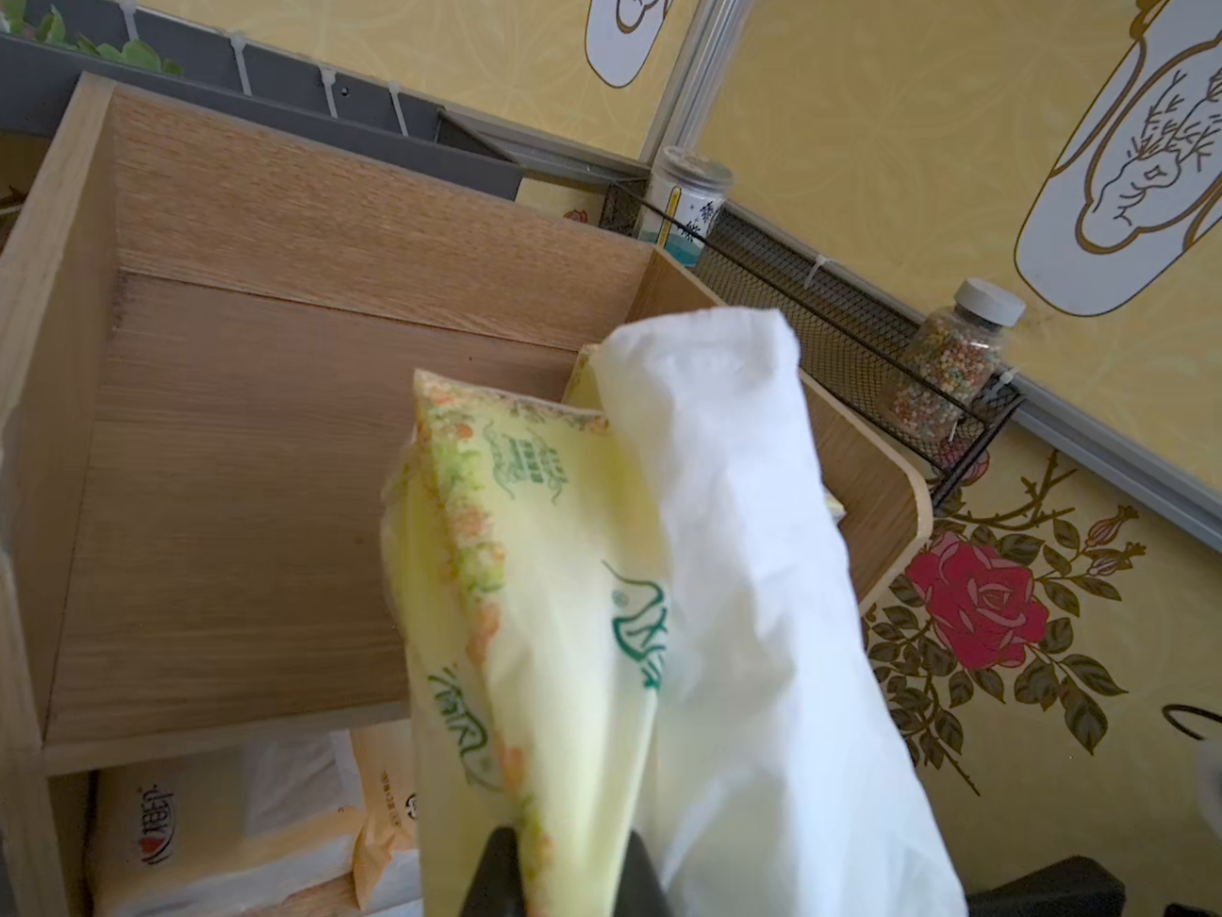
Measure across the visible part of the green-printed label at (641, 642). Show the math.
Real span ~ 1.7 cm
Edge pixels: (636, 579), (646, 687)
Span in pixels = sqrt((646 - 636)**2 + (687 - 579)**2) = 108 px
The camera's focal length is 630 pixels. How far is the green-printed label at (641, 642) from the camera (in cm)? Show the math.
Depth = focal length * real span / span in pixels = 630 * 1.7 / 108 = 9.9 cm
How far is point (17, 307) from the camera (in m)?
0.139
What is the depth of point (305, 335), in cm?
33.4
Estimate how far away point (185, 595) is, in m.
0.193
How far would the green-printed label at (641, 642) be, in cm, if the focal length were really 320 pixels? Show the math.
Depth = focal length * real span / span in pixels = 320 * 1.7 / 108 = 5.0 cm
